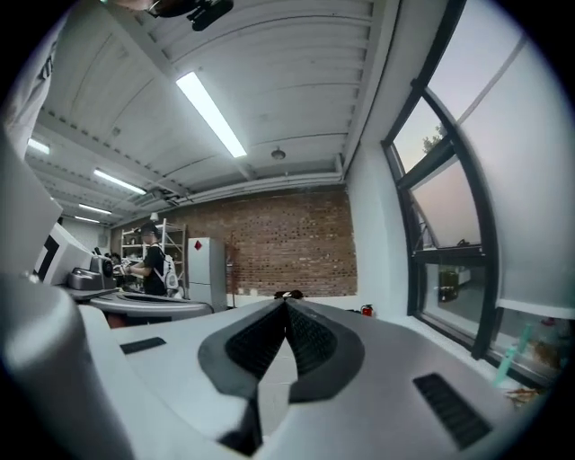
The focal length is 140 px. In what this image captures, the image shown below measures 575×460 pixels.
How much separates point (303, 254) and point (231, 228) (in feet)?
5.352

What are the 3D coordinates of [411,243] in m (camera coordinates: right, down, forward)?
(1.346, 0.139, 1.154)

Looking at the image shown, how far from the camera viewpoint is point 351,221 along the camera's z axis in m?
2.422

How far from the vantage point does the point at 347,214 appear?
8.065 feet

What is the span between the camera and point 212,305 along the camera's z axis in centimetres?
212.2

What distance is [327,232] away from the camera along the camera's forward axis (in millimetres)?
2471

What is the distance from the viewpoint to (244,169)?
228.0 cm

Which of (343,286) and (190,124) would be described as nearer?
(190,124)

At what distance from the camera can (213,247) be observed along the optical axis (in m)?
2.342

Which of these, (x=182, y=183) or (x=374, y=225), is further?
(x=182, y=183)

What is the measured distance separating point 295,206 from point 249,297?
6.786 feet

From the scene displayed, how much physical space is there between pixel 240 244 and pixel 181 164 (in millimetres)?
2008

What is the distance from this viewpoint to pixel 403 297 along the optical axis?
3.738ft

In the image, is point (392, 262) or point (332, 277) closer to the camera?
point (392, 262)

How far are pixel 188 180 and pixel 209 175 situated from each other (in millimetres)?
592

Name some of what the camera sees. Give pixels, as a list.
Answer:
- window (449, 243)

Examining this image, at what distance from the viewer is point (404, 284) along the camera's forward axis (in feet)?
3.813

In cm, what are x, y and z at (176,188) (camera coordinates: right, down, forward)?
(-259.2, -101.0, 261.3)
